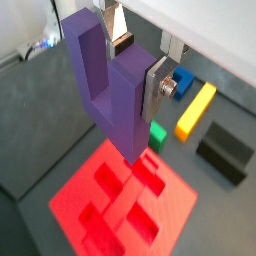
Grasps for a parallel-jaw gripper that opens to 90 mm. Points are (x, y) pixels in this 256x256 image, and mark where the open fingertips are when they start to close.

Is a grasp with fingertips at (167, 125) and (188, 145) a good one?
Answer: No

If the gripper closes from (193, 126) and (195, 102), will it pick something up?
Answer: No

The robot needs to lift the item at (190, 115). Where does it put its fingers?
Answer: [[187, 107], [203, 119]]

